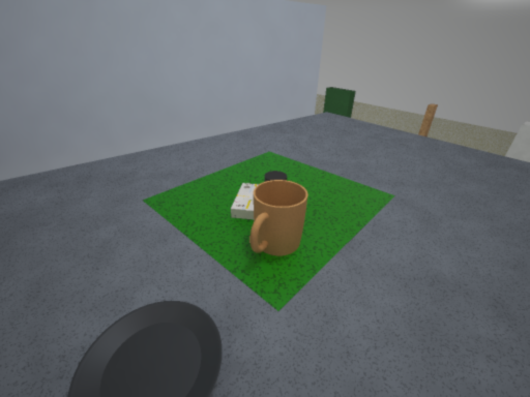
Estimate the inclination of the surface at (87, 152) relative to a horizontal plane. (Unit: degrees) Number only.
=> 90
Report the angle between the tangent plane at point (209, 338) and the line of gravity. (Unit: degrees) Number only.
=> 65
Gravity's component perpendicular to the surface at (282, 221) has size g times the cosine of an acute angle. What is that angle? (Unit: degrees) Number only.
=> 89
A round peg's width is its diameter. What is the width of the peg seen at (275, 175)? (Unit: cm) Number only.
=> 4.2
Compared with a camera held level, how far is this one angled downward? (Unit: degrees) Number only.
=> 32
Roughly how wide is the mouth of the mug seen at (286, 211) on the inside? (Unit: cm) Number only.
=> 7.2
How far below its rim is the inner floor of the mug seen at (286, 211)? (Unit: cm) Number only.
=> 8.0
